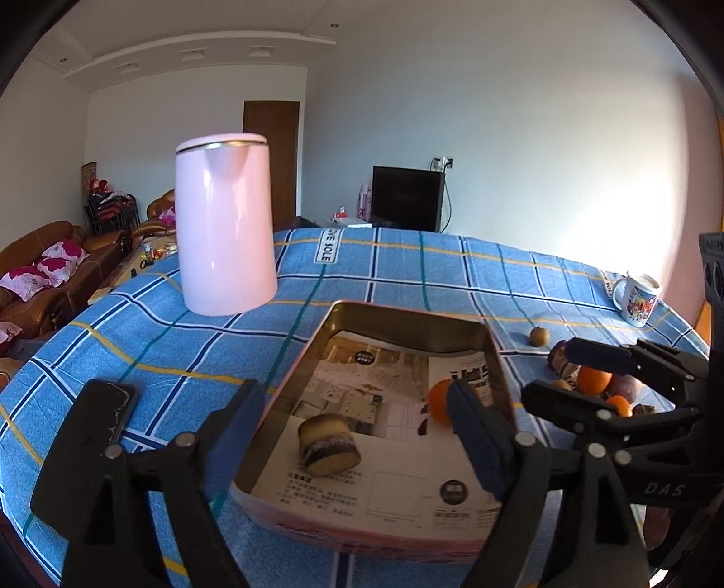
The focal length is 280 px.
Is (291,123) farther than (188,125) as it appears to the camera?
Yes

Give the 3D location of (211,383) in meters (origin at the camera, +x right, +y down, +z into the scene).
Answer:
(-0.120, 0.063, 0.205)

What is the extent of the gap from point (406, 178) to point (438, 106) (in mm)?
612

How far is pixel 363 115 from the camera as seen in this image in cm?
225.6

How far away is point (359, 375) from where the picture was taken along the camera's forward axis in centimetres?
23.5

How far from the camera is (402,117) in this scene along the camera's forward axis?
180.1 centimetres

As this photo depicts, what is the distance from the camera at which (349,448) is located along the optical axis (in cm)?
14.1

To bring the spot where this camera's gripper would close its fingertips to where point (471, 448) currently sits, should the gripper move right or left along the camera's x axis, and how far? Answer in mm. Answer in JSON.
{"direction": "right", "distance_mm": 41}

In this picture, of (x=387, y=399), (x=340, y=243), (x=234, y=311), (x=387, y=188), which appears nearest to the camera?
(x=387, y=399)

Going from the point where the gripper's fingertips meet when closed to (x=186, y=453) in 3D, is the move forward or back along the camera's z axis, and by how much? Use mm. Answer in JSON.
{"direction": "back", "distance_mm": 69}

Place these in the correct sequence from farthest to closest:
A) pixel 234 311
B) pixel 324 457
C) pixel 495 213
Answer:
pixel 495 213, pixel 234 311, pixel 324 457

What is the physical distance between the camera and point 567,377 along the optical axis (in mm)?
232

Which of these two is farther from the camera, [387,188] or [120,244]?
[120,244]

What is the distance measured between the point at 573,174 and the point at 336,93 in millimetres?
2873

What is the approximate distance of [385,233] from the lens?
0.47 m

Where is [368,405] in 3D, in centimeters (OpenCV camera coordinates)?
(1.1, 7.4, 20.6)

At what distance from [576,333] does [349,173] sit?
112.26 inches

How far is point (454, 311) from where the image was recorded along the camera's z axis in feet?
1.14

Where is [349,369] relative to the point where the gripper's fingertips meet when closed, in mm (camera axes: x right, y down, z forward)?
(-4, 19, 111)

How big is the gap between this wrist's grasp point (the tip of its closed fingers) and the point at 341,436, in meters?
0.04

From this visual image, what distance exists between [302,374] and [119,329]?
0.23 meters

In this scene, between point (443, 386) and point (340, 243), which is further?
point (340, 243)

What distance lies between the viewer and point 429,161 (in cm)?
170.4

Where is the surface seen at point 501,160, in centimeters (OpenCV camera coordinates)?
(82.0, -82.9, 122.2)

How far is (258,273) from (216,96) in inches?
168.03

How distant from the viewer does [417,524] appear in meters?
0.12

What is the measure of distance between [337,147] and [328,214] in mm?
878
